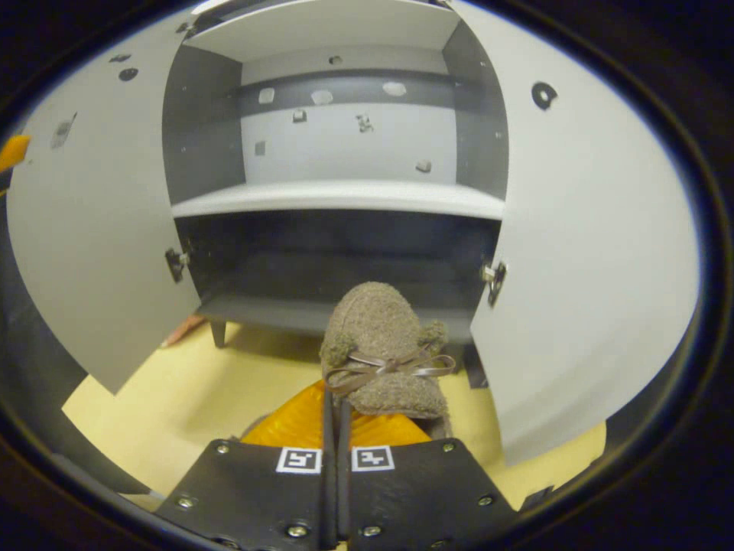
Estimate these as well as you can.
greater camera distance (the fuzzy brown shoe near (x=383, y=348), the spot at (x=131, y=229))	The spot at (x=131, y=229).
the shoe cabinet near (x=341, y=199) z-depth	25.9 cm.
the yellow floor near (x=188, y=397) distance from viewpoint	29.4 cm.
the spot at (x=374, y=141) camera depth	46.4 cm.
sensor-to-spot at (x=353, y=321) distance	14.2 cm.
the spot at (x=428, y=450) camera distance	6.4 cm.
